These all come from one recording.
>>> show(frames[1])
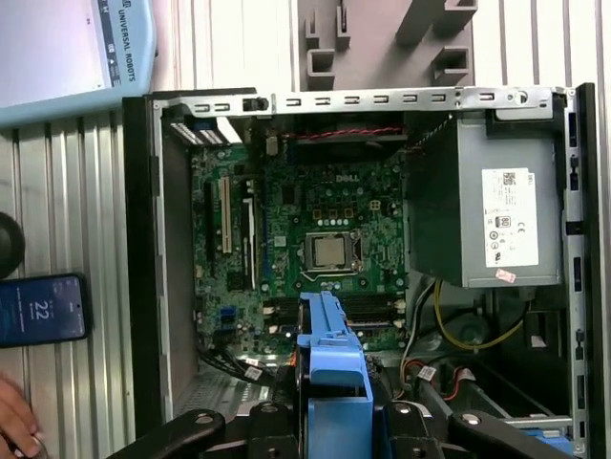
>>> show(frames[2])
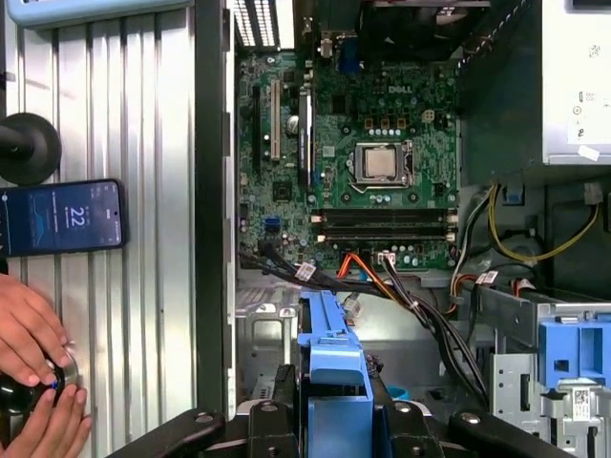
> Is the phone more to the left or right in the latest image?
left
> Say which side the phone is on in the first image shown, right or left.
left
